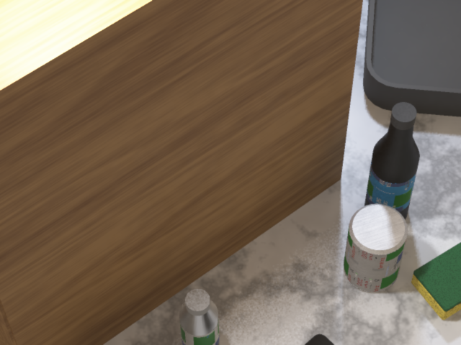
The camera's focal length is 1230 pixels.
Straight-line distance, the bottle at (395, 162) to the can at (374, 247): 0.11 m.
The bottle at (395, 162) appears at a camera distance of 1.54 m.
From the viewpoint of this photo, the can at (374, 247) is 1.52 m away.
In the real scene, point (449, 252) and point (56, 277) are separated by 0.54 m, point to point.
